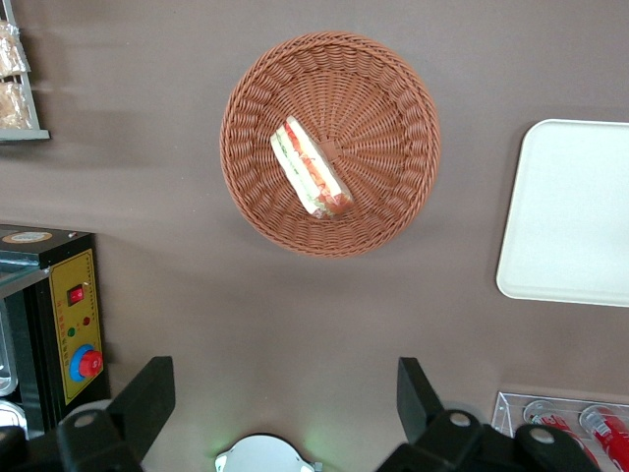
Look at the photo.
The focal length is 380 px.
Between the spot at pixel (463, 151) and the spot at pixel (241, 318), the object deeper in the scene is the spot at pixel (241, 318).
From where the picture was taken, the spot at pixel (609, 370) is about 61.8 cm away.
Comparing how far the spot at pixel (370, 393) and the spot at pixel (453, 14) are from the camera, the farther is the spot at pixel (370, 393).
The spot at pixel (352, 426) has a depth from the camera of 68.5 cm.
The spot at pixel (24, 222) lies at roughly 62.5 cm from the camera.
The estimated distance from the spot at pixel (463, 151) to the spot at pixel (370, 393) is 42.8 cm.
